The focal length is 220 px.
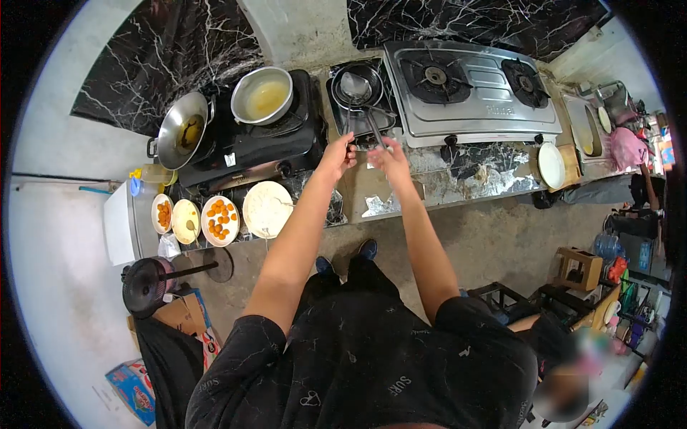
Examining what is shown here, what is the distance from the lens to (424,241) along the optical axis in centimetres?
44.7

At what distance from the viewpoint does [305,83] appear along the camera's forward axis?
0.59 metres

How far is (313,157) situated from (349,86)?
277mm

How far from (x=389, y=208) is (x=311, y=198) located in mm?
338

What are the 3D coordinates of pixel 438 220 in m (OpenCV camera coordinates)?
(0.667, 0.015, 1.475)

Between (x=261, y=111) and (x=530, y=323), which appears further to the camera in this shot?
(x=530, y=323)

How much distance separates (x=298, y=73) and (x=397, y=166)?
0.46 m

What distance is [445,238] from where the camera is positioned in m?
1.47

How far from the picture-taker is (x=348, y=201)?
2.343 feet

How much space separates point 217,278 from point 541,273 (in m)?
2.93

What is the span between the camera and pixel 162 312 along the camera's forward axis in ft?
3.72

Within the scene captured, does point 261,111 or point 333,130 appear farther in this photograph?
point 333,130

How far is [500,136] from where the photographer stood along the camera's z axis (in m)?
0.58

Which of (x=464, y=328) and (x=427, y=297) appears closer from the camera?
(x=464, y=328)

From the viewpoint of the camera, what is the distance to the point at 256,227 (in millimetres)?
734

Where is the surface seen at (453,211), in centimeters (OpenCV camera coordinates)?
(79.0, -4.8, 147.6)

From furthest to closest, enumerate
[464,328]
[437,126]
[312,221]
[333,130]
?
[333,130] → [437,126] → [312,221] → [464,328]

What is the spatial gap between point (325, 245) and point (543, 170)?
4.574ft

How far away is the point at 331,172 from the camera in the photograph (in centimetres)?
47.0

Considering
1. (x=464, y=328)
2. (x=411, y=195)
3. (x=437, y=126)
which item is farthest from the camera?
(x=437, y=126)

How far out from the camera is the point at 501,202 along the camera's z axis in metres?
1.43

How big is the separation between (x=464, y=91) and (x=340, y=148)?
0.46m

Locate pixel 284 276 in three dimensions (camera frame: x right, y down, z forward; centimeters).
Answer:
(-10.3, 9.9, 35.2)
